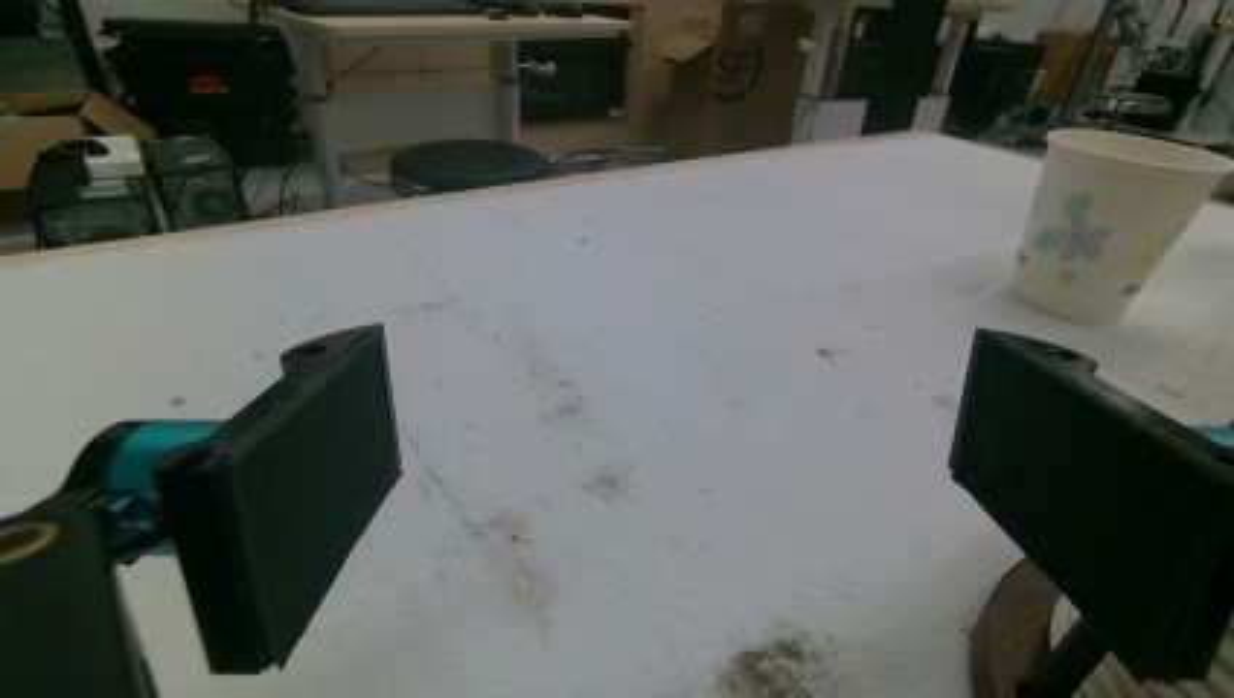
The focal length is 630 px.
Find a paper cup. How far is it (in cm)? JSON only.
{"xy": [1124, 184], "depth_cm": 27.4}
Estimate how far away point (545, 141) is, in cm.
255.9
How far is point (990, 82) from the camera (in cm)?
364.9
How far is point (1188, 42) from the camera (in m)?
3.660
